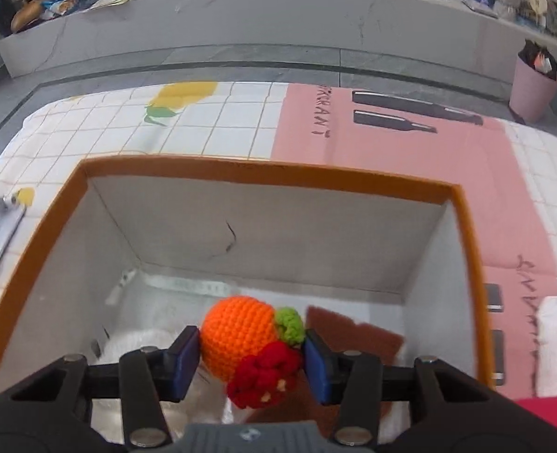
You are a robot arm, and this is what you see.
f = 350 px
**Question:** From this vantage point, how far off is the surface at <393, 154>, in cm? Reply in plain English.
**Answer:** In this image, the depth of the surface at <393, 154> is roughly 33.3 cm.

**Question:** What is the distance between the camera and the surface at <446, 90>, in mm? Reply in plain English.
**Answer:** The range from the camera to the surface at <446, 90> is 1217 mm.

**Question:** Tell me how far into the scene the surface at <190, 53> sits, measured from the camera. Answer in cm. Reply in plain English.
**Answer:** Looking through the camera, the surface at <190, 53> is about 143.0 cm away.

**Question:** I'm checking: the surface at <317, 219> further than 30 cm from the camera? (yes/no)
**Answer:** No.

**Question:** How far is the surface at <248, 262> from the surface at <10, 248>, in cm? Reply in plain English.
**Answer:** The 3D distance between the surface at <248, 262> and the surface at <10, 248> comes to 25.3 cm.

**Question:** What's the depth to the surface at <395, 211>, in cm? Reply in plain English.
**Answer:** Seen from the camera, the surface at <395, 211> lies at a depth of 17.4 cm.

